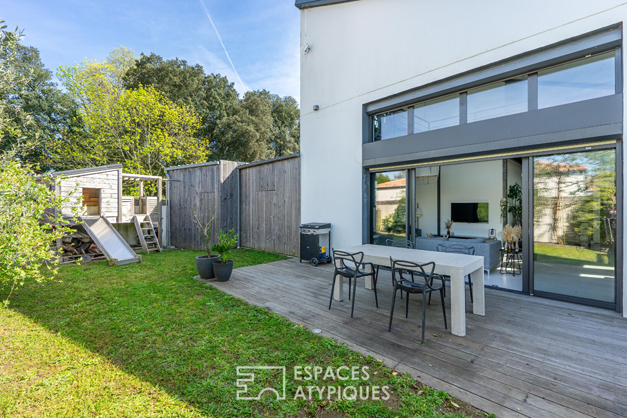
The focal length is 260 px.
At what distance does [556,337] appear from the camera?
9.34ft

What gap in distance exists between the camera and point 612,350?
2572mm

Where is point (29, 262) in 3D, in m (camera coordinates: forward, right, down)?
(4.30, -4.63, 0.88)

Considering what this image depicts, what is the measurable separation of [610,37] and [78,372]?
7.06 metres

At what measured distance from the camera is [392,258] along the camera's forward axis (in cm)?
339

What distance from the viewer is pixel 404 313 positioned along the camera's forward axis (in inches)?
139

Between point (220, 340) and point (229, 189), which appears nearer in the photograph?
point (220, 340)

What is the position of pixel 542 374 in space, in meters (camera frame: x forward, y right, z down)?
(2.22, 1.93, 1.40)

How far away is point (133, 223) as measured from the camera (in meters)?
9.12

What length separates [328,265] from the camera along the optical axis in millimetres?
6465

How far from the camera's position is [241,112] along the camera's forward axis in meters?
17.0

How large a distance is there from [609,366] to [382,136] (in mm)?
4867

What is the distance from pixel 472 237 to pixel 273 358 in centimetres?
776

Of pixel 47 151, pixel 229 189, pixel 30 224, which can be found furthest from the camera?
pixel 47 151

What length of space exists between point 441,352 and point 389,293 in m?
1.75

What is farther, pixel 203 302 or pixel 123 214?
pixel 123 214

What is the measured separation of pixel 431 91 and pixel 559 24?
6.03 ft

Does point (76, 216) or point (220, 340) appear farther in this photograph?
point (76, 216)

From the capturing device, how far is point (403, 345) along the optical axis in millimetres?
2709

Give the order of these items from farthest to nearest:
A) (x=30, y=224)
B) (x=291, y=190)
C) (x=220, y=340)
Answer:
(x=291, y=190), (x=30, y=224), (x=220, y=340)

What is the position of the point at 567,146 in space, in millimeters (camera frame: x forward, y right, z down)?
(3822, 3686, -912)

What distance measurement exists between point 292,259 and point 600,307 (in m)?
5.70

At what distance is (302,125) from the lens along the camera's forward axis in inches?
294
